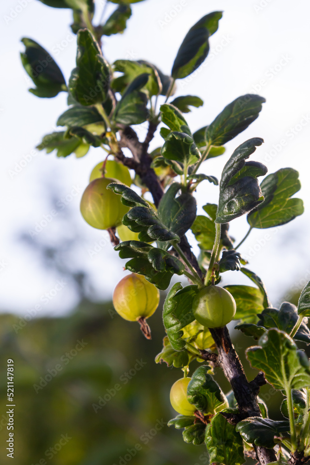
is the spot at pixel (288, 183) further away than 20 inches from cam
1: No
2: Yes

1

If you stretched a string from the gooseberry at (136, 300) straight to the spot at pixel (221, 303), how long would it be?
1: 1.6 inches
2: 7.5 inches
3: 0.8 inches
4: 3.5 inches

1

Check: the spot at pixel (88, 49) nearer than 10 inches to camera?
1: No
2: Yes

2

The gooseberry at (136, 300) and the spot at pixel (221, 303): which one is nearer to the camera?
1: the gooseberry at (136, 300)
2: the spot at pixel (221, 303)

2

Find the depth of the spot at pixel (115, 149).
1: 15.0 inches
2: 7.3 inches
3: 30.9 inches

2

